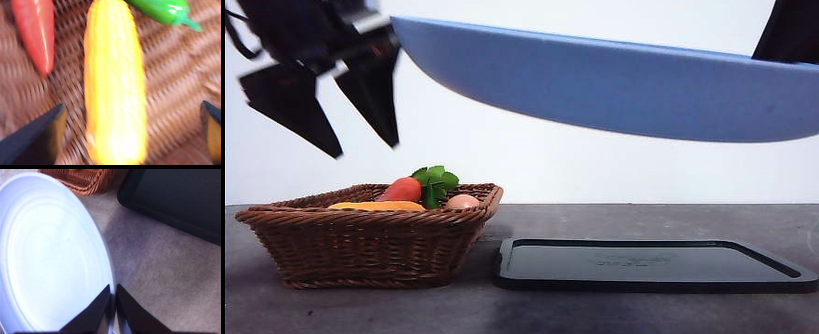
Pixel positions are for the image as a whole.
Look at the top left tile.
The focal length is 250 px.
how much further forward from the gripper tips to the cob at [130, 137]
35 mm
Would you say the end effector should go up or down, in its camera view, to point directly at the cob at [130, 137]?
Down
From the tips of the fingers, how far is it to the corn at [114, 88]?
59 mm
